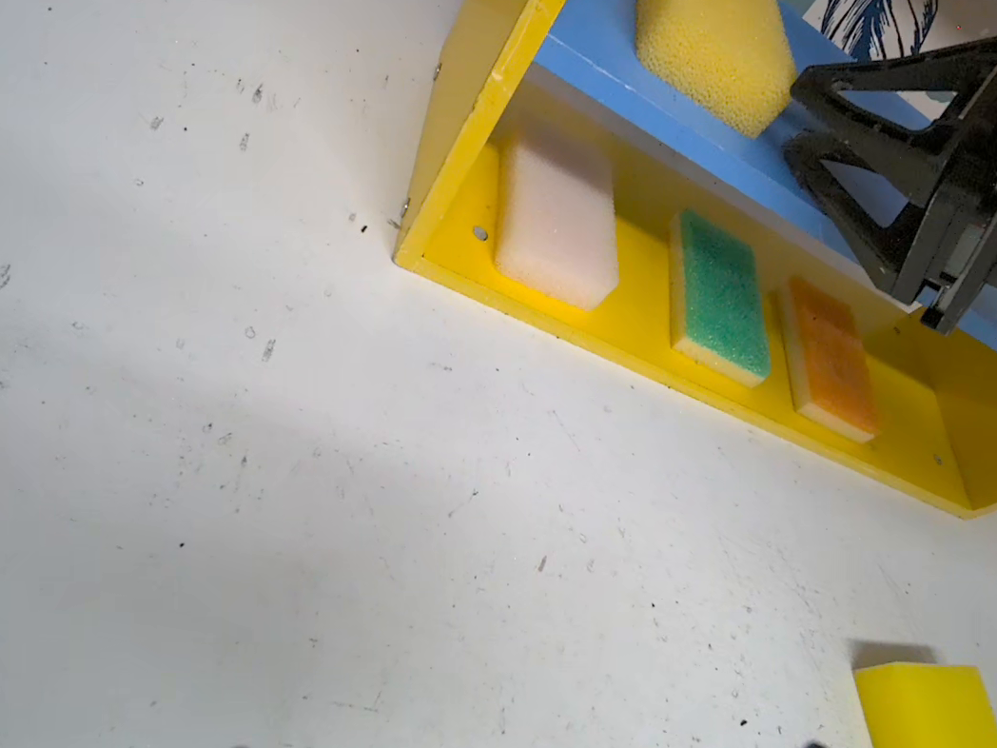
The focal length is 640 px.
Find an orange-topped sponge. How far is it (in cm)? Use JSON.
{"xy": [827, 364], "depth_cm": 46.9}
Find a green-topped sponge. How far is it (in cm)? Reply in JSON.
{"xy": [719, 324], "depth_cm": 42.4}
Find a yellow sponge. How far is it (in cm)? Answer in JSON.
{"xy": [713, 47], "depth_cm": 27.1}
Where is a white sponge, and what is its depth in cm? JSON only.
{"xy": [555, 252], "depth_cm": 36.2}
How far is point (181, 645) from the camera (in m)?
0.226
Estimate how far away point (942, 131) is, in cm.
23.4
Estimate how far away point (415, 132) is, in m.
0.405
